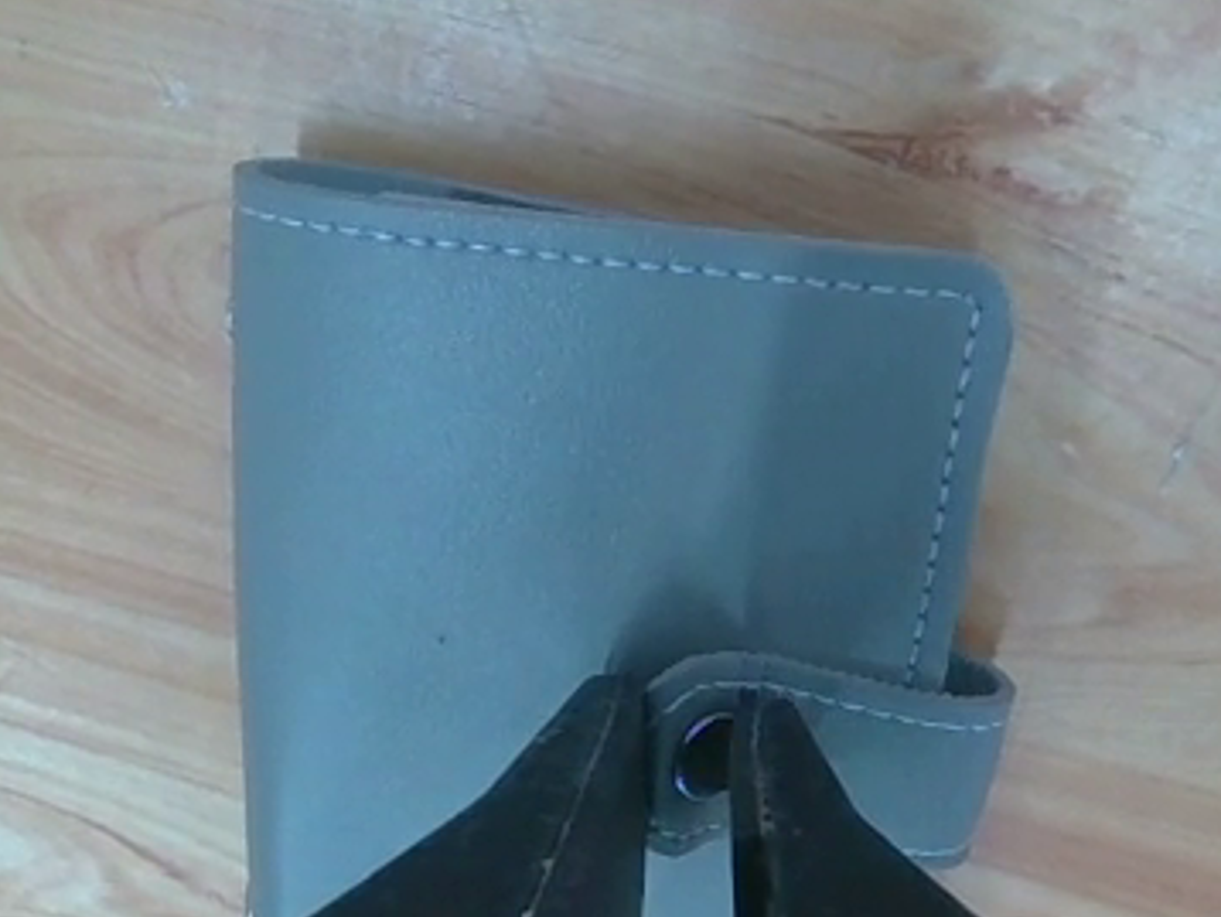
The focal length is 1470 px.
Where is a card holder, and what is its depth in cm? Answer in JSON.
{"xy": [615, 431], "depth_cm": 14.2}
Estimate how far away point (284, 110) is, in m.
0.15
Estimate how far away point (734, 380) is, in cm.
14.0
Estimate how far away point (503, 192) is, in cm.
14.8
